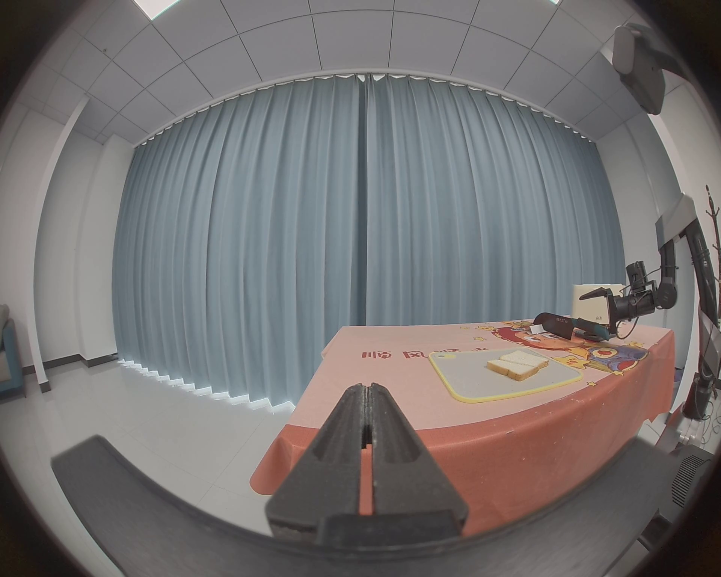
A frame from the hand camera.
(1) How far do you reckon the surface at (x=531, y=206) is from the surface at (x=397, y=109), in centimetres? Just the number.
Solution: 135.0
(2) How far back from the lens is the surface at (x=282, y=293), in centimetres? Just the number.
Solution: 129.1
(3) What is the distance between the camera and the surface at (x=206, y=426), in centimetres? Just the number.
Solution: 92.2
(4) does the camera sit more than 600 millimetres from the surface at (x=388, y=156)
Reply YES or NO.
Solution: YES.
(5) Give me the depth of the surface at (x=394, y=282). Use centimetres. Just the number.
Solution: 124.5
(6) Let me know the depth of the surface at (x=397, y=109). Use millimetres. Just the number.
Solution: 1224
